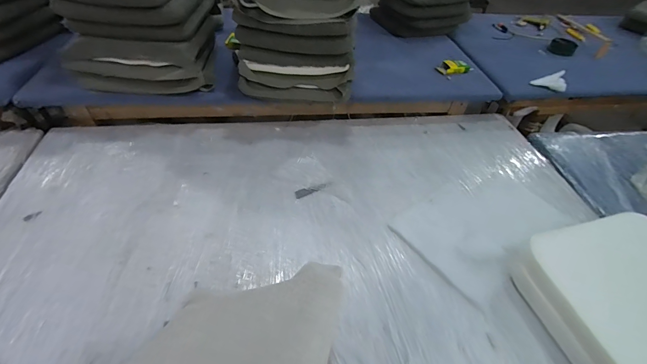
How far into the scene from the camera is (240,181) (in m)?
1.113

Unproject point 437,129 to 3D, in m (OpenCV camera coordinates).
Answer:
(0.517, -0.237, 1.402)

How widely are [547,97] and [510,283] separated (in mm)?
1017

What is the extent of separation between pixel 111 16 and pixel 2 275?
2.854 ft

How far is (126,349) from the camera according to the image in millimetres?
727

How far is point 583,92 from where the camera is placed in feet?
4.699

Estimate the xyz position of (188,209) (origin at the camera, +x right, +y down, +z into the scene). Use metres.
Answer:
(-0.438, 0.090, 1.006)

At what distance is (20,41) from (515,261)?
2.037 m

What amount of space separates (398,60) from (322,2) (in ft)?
2.222

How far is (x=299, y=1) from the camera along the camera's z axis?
1.030m

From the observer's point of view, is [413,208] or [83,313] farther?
[413,208]

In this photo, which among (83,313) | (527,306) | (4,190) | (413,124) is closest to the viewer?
(83,313)

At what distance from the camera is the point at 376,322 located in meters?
0.815

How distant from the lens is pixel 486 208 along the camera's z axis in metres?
1.057

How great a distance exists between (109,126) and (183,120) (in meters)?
0.283

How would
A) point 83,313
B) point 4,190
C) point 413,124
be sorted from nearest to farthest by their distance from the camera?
point 83,313 → point 4,190 → point 413,124

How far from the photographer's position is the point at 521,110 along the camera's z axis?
1515mm

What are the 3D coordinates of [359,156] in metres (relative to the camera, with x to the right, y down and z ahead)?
(0.141, -0.103, 1.234)

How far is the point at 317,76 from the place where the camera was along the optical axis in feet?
3.875

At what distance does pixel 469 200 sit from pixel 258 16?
95.8 centimetres

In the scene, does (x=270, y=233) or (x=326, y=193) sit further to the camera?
(x=326, y=193)

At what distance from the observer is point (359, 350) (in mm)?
771

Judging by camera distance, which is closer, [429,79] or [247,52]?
[247,52]
